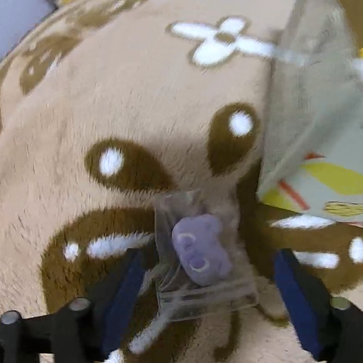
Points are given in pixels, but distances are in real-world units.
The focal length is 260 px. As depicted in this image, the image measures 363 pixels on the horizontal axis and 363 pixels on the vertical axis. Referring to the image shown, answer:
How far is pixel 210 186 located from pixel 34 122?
0.505 ft

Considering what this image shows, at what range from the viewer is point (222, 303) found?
14.3cm

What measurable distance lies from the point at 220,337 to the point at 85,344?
0.10 metres

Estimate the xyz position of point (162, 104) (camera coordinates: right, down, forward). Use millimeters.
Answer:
(-15, -57, 183)

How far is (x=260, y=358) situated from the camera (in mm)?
128

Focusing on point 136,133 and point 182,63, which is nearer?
point 136,133

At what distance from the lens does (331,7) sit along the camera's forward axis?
68 mm

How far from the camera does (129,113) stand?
0.18 meters

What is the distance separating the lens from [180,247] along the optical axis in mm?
146

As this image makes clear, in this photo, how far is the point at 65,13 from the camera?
291mm

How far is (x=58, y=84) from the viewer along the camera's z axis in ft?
0.65

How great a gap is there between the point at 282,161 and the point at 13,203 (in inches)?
7.35

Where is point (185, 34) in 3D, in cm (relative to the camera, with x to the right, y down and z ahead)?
(0.0, -14.2, 21.8)

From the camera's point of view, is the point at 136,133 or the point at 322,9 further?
the point at 136,133

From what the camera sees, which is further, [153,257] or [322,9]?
[153,257]

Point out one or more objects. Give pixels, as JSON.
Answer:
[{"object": "clear plastic bag", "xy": [199, 250]}]

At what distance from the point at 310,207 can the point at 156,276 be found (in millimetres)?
101

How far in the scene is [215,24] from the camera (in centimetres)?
22.5
